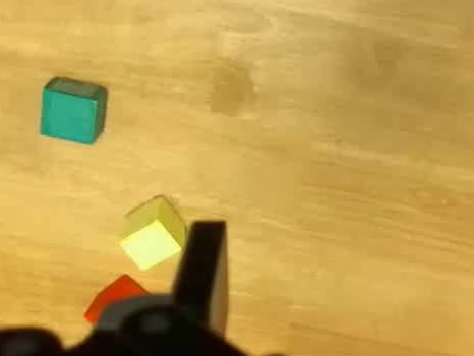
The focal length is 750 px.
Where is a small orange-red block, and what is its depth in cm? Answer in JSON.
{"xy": [113, 296], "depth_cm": 54.5}
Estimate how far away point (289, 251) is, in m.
0.523
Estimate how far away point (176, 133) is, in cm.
49.1
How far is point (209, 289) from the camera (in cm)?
12.6
